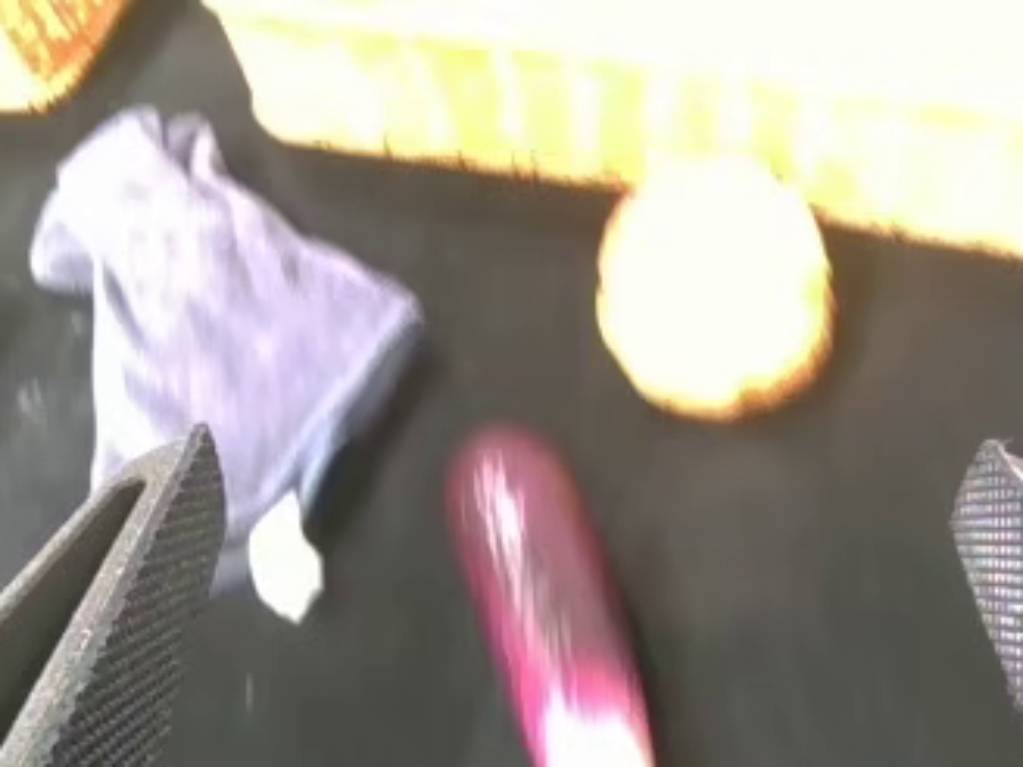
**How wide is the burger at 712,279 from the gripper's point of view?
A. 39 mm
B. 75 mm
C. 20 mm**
B

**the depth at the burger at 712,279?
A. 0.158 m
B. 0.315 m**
B

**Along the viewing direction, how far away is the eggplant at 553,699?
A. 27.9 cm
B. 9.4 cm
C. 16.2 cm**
A

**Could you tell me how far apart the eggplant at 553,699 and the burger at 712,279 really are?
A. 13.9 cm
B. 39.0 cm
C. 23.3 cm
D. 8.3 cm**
A

